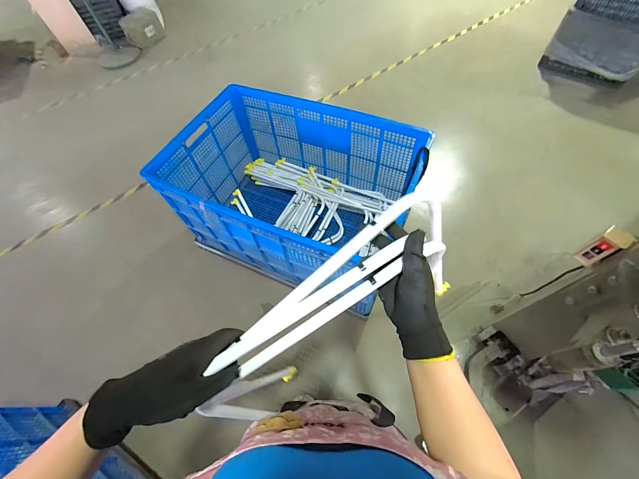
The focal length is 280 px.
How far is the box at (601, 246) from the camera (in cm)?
68.4
